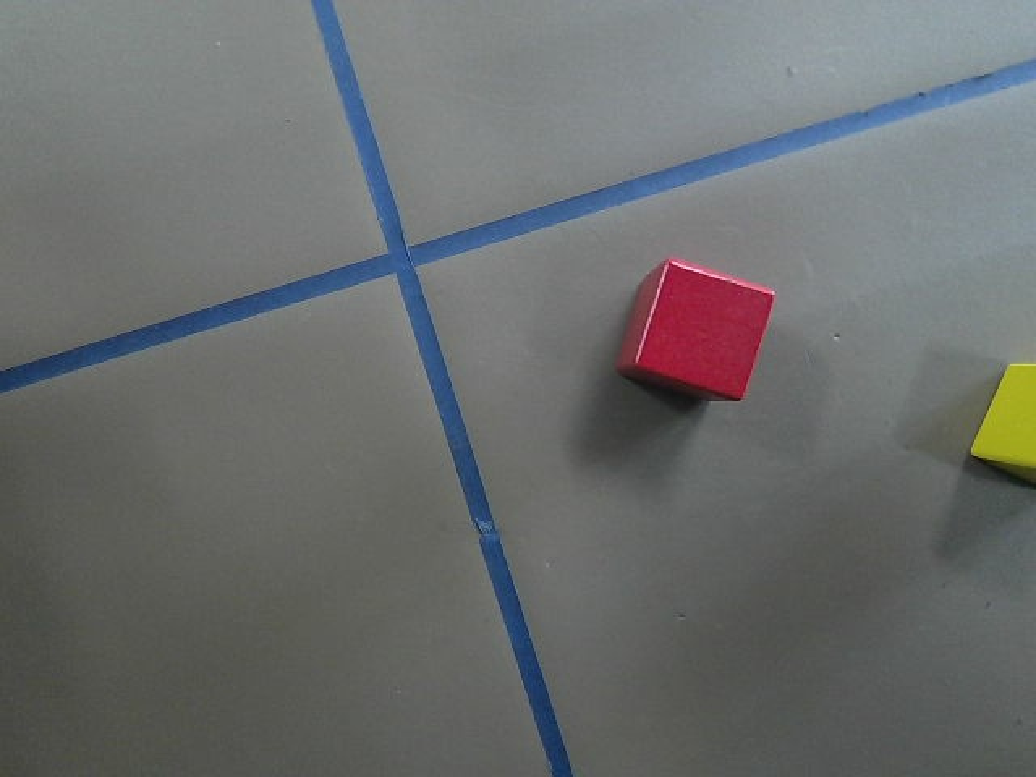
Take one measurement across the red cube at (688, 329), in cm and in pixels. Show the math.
Real span ≈ 5.9 cm
Opposite edges: (632, 311), (759, 353)
Apparent span = √((759 - 632)² + (353 - 311)²) = 134 px
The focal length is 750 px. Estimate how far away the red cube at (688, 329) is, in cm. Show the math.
Distance = focal length · real span / apparent span = 750 · 5.9 / 134 = 33.0 cm
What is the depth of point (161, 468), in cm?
35.0
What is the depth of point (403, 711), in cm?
35.4
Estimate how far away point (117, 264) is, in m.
0.350
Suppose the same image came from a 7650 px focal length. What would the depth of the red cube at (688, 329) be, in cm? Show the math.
Distance = focal length · real span / apparent span = 7650 · 5.9 / 134 = 336.8 cm
